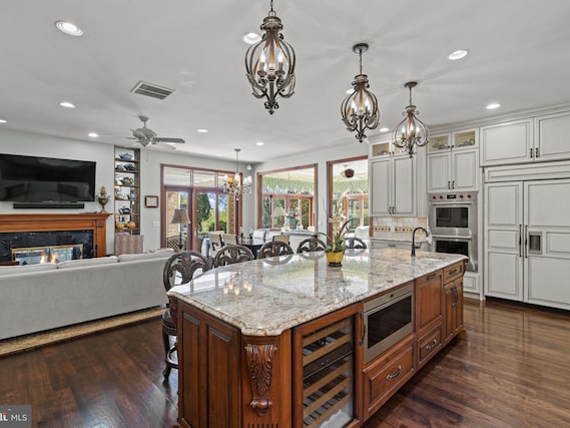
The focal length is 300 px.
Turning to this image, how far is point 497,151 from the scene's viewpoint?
449 centimetres

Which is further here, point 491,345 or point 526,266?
point 526,266

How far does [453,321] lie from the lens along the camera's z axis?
2.99 metres

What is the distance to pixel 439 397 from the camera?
2.20 m

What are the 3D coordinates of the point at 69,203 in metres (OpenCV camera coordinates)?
(-4.26, -0.20, 5.89)

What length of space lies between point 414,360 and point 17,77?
4.68 m

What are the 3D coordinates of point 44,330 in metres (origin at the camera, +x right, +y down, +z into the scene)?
(-2.64, 1.27, 3.26)

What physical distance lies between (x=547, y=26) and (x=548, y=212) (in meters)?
2.81

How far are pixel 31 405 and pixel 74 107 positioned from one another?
144 inches

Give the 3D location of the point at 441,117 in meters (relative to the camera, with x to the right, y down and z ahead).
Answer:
(2.37, -1.46, 4.56)

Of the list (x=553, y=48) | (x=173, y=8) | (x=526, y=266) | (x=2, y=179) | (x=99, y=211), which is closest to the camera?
(x=173, y=8)

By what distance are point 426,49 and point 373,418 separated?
293 cm

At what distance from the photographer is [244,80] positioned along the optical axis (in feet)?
10.7

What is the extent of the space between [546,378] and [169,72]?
437 centimetres

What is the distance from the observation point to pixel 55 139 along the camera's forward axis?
228 inches

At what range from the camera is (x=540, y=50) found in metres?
2.65

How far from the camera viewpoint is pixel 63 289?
3286mm

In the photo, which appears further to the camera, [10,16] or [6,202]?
[6,202]

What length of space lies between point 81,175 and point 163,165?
5.70 feet

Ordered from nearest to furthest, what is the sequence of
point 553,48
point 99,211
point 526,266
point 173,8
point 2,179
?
point 173,8
point 553,48
point 526,266
point 2,179
point 99,211

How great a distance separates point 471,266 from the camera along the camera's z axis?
475 centimetres

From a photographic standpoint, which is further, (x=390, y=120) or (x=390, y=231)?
(x=390, y=231)

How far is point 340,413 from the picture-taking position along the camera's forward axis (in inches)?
67.1
